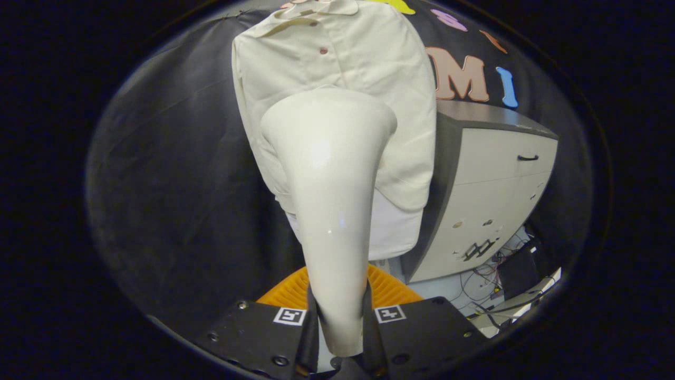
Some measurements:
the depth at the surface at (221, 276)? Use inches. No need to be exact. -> 11in
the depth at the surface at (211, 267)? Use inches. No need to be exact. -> 10in
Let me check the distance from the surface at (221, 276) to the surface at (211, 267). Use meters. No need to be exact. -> 0.03m
